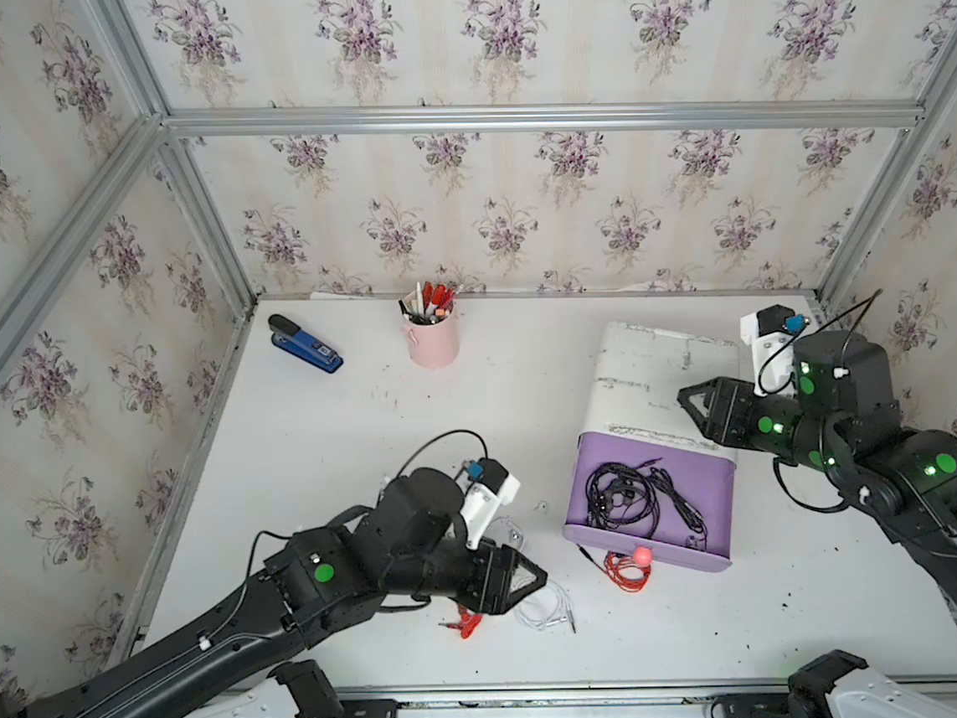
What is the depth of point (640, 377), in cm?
81.8
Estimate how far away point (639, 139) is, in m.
1.035
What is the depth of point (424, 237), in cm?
116.9
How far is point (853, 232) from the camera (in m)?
1.149
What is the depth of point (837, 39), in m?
0.907
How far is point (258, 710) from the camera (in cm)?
60.4
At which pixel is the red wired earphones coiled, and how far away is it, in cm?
(631, 572), 88.0 cm
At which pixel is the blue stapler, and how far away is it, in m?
(288, 337), 1.118 m
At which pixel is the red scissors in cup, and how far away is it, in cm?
(439, 296), 106.2 cm
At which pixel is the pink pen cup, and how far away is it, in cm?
(430, 347), 112.3 cm
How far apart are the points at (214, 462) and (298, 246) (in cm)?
42.9
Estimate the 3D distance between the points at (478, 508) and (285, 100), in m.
0.720
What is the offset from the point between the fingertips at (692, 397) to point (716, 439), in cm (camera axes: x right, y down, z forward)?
-0.6, 3.3, -10.4
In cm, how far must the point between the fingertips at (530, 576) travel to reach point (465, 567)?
11.1
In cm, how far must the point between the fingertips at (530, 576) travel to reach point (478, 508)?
11.2
